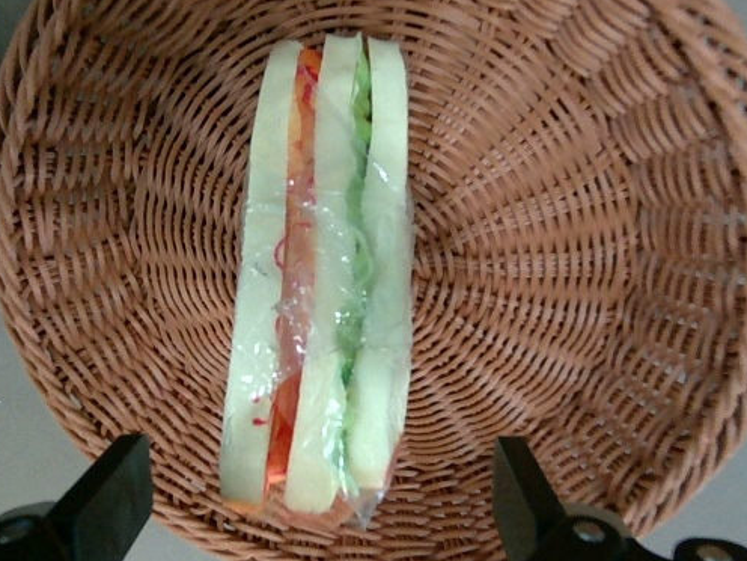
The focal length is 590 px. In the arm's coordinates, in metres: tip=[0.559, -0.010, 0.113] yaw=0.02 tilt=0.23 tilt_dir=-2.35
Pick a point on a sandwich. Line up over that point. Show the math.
Sandwich: pixel (323, 279)
Going straight down, the gripper lands at: (326, 443)
Gap right in the picture ≈ -0.002 m
Gap up in the picture ≈ 0.044 m
Picture right, in the arm's axes = (cos(yaw), sin(yaw)) = (cos(0.02), sin(0.02)) = (1.000, 0.020)
Picture up, in the arm's axes = (-sin(yaw), cos(yaw)) = (-0.020, 1.000)
Move = gap right · picture right + gap up · picture up = -0.002 · (1.000, 0.020) + 0.044 · (-0.020, 1.000) = (-0.003, 0.044) m
Goal = tip + move = (0.559, -0.010) + (-0.003, 0.044) = (0.556, 0.034) m
Distance to move = √((-0.003)² + 0.044²) = 0.044 m
Lined up before moving (within 0.02 m)? 0.044 ≥ 0.02, so no
